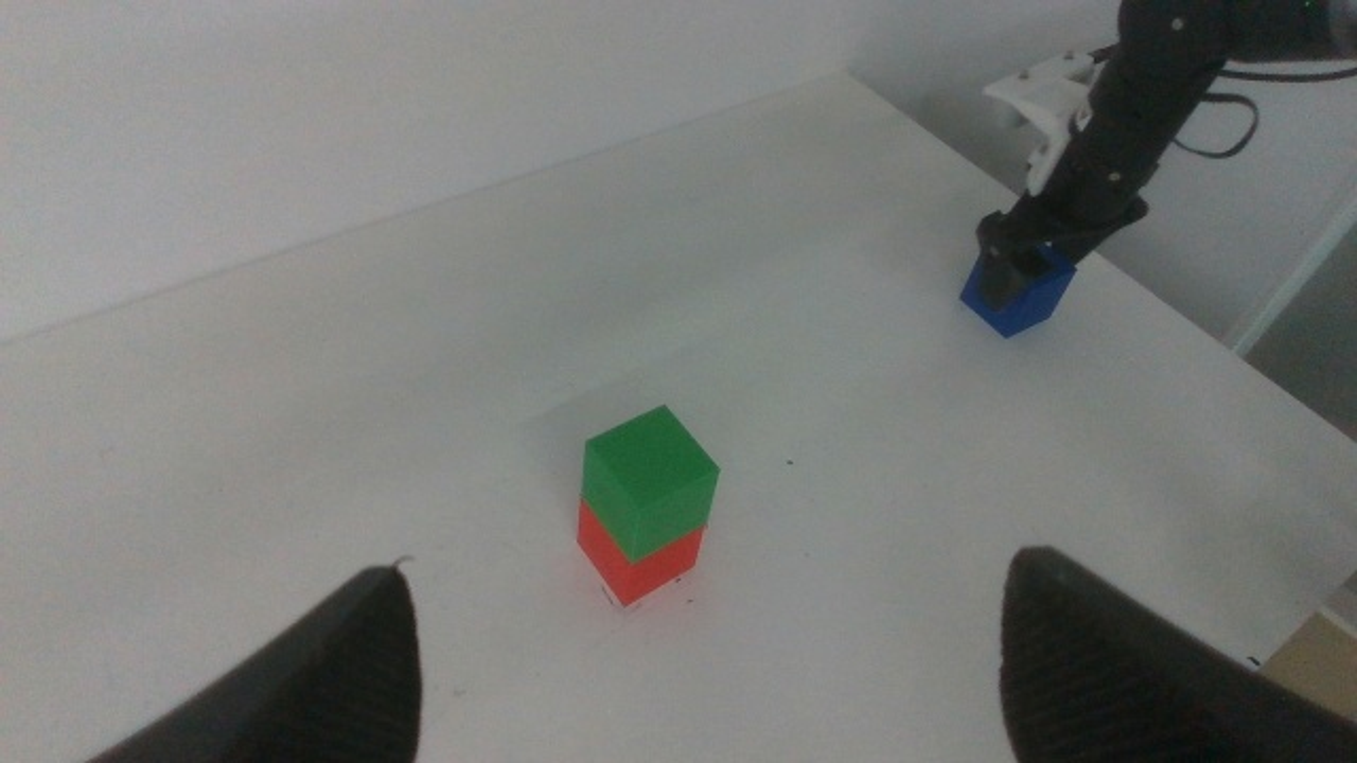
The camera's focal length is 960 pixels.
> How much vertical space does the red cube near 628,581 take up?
Roughly 41 millimeters
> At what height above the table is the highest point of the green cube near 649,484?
Roughly 100 millimeters
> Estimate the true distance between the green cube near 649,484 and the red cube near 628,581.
Roughly 72 millimeters
